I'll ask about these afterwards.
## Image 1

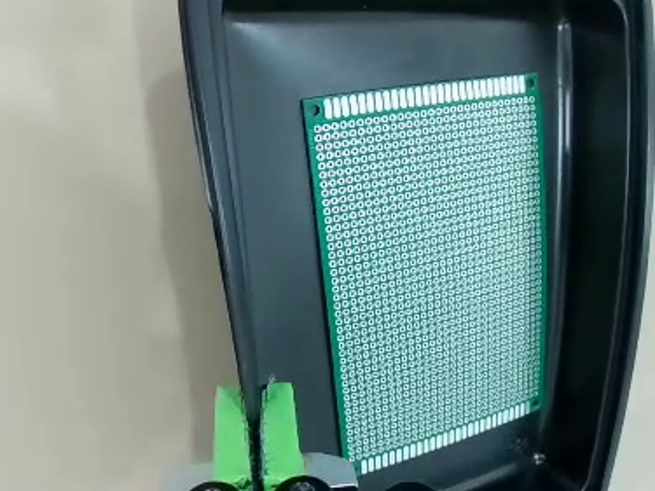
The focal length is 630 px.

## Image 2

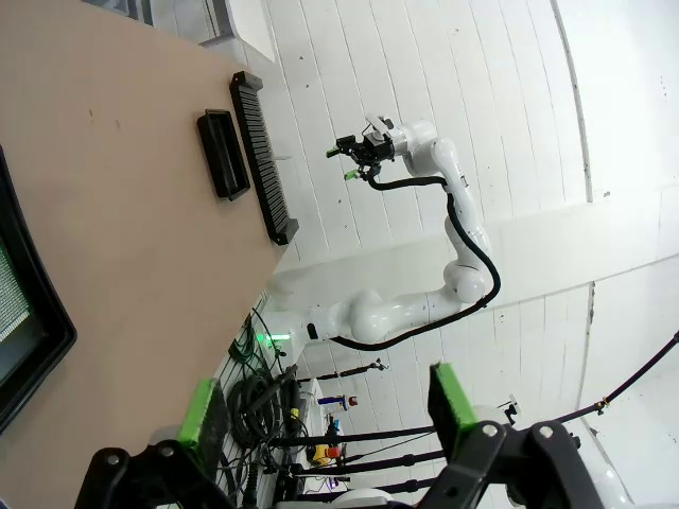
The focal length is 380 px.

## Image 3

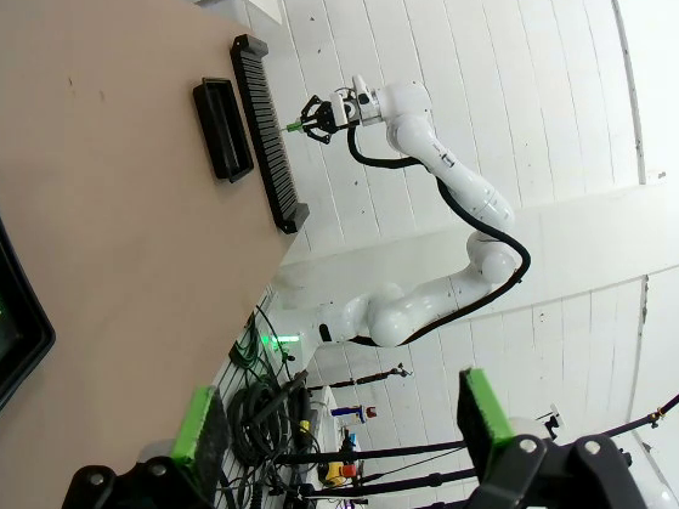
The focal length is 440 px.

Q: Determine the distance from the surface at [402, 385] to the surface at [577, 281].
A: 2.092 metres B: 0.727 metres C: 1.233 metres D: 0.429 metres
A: C
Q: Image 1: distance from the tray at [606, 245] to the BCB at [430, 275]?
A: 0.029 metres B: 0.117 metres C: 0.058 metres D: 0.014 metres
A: C
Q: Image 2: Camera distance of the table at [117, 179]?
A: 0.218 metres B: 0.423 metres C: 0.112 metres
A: B
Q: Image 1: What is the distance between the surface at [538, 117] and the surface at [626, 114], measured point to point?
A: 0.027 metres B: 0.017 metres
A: A
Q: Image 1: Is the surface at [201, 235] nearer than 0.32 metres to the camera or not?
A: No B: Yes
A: B
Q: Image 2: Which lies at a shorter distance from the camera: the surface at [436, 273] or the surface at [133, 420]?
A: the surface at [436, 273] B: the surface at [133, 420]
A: B
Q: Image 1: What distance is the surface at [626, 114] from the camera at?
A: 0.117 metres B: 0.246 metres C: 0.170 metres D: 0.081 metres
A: C
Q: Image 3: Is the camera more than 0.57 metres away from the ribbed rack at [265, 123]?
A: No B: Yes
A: B
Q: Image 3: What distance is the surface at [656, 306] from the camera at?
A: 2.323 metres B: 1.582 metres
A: A
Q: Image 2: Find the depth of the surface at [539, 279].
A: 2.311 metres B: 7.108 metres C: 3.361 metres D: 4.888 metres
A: A
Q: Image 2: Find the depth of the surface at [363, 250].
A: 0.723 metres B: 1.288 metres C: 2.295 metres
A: C
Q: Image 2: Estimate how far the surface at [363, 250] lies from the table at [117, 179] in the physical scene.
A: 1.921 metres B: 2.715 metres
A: A
